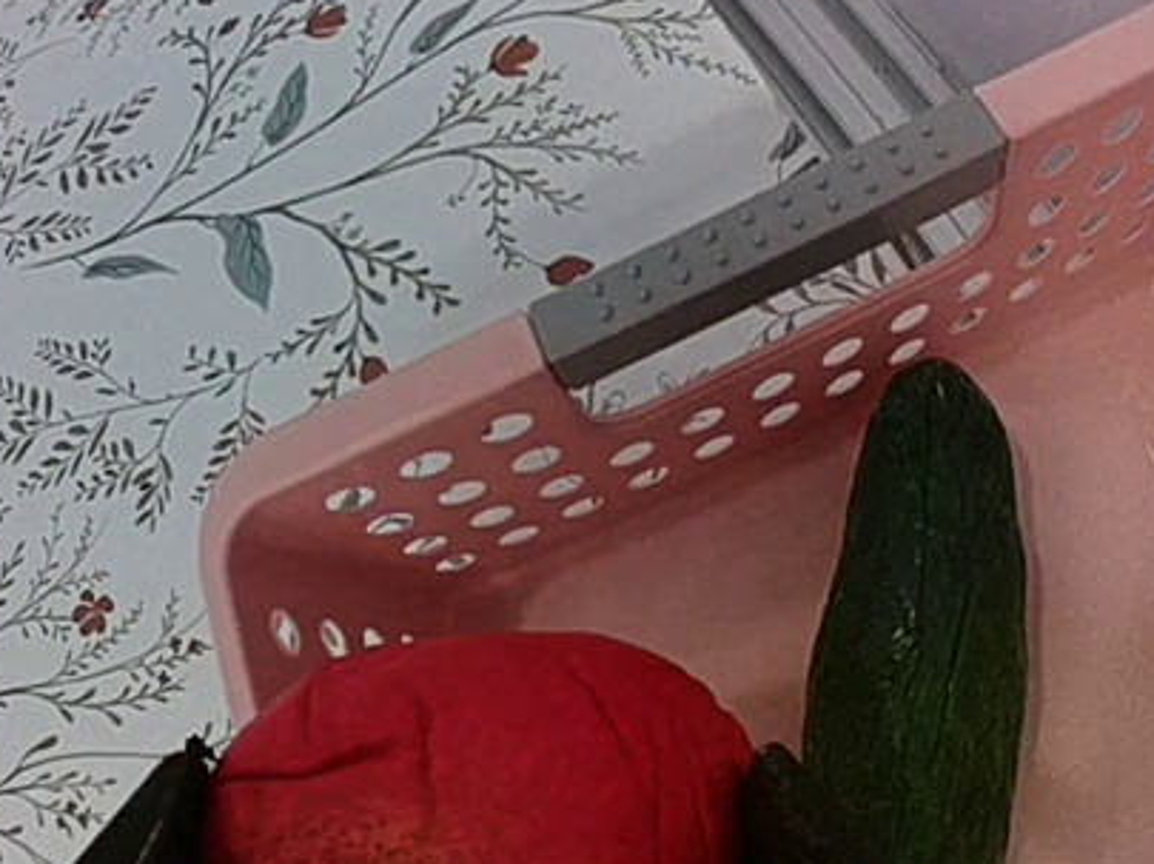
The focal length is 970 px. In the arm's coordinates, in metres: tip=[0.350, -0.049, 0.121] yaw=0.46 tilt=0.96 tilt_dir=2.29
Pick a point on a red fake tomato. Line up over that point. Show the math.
Red fake tomato: at (488, 765)
Spot straight below the gripper: (476, 799)
Gap right in the picture ≈ 0.008 m
Gap up in the picture ≈ 0.004 m
Picture right, in the arm's axes = (cos(yaw), sin(yaw)) = (cos(0.46), sin(0.46)) = (0.896, 0.444)
Picture up, in the arm's axes = (-sin(yaw), cos(yaw)) = (-0.444, 0.896)
Move = gap right · picture right + gap up · picture up = 0.008 · (0.896, 0.444) + 0.004 · (-0.444, 0.896) = (0.005, 0.007) m
New position = tip + move = (0.350, -0.049) + (0.005, 0.007) = (0.355, -0.042) m
Distance to move = √(0.005² + 0.007²) = 0.009 m
Already lined up (within 0.02 m)? 0.009 < 0.02, so yes
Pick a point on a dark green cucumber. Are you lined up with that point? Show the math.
Dark green cucumber: at (916, 623)
Spot straight below the gripper: (476, 799)
Gap right in the picture ≈ 0.053 m
Gap up in the picture ≈ 0.021 m
Picture right, in the arm's axes = (cos(yaw), sin(yaw)) = (cos(0.46), sin(0.46)) = (0.896, 0.444)
Picture up, in the arm's axes = (-sin(yaw), cos(yaw)) = (-0.444, 0.896)
Move = gap right · picture right + gap up · picture up = 0.053 · (0.896, 0.444) + 0.021 · (-0.444, 0.896) = (0.038, 0.042) m
New position = tip + move = (0.350, -0.049) + (0.038, 0.042) = (0.388, -0.007) m
Distance to move = √(0.038² + 0.042²) = 0.057 m
Lined up (within 0.02 m)? 0.057 ≥ 0.02, so no
